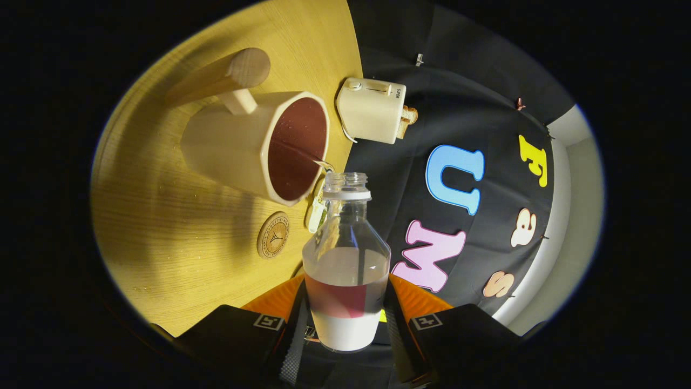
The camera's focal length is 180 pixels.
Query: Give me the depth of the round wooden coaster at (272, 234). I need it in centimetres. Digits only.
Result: 24.7
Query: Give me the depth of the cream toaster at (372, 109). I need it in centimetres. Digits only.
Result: 35.1
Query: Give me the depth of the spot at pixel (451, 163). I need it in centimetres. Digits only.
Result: 69.0
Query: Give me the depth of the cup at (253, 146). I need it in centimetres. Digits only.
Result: 7.3
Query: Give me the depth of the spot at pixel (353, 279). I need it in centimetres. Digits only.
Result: 9.2
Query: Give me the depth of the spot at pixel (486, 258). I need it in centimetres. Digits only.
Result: 65.1
